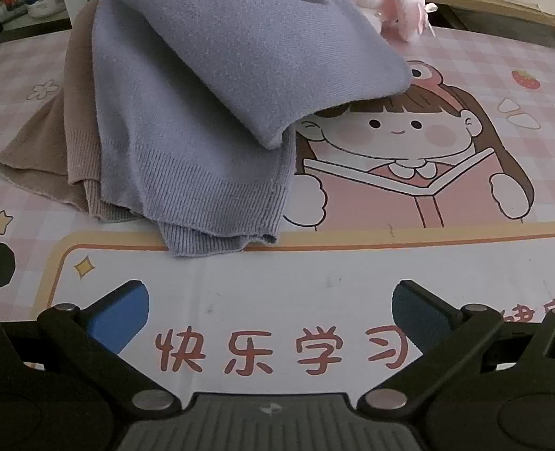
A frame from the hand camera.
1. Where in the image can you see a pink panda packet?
I don't see a pink panda packet.
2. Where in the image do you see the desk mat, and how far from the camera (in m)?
(547,209), 0.253 meters
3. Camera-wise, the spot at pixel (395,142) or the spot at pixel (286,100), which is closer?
Looks like the spot at pixel (286,100).
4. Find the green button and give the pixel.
This photo doesn't show any green button.
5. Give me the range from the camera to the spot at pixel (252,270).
It's about 0.232 meters away.
